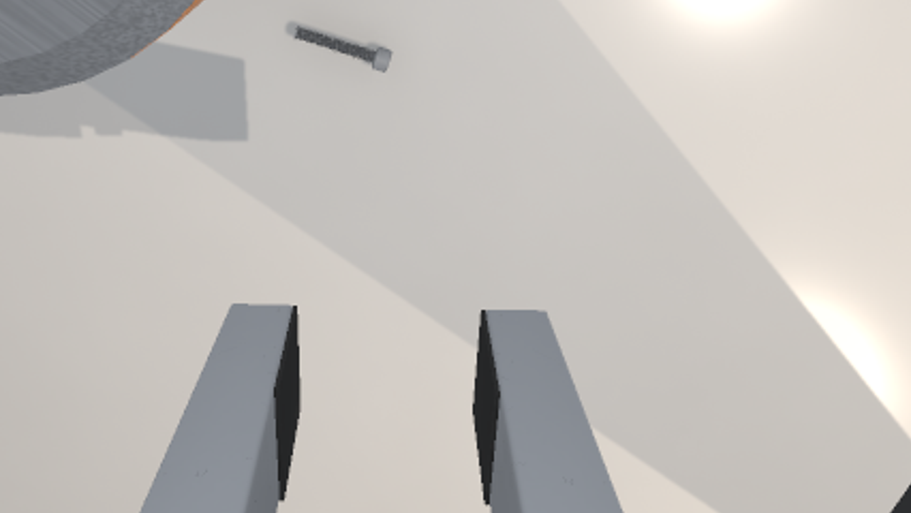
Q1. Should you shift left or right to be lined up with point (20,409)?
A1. left

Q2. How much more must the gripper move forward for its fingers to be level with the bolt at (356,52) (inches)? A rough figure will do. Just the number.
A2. 4

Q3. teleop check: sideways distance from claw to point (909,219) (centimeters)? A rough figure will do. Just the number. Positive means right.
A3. 16

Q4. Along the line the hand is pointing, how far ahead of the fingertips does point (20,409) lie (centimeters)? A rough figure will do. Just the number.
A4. 10

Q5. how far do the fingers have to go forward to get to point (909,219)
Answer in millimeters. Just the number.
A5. 101

